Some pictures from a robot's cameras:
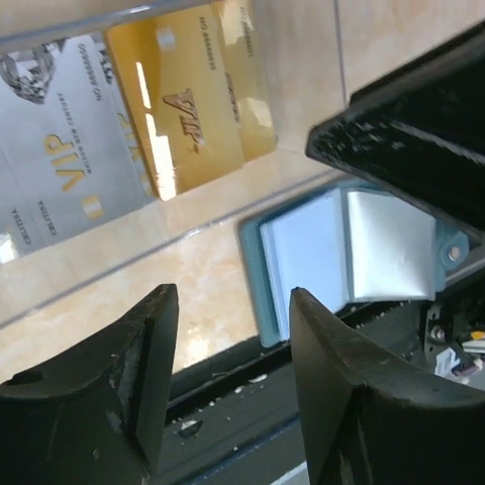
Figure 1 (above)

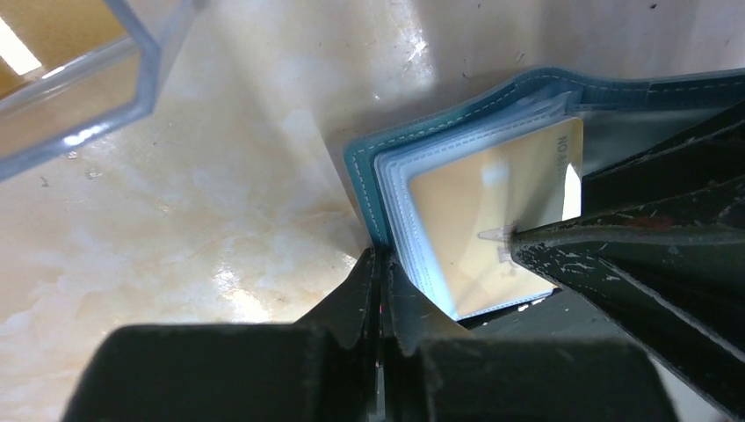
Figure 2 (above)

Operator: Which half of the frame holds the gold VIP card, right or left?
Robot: Right.
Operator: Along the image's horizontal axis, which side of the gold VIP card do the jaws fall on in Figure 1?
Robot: Right.
